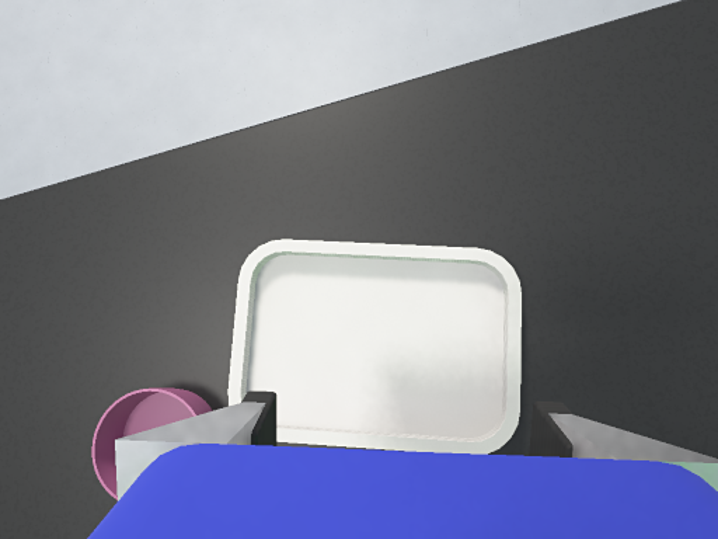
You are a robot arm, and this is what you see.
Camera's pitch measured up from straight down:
9°
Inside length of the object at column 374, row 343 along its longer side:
12.7 centimetres
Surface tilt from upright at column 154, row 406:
90°
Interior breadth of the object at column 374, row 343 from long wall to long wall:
8.6 centimetres
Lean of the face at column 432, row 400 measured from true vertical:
90°
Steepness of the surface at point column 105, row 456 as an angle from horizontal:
87°
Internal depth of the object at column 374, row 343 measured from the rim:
1.0 centimetres
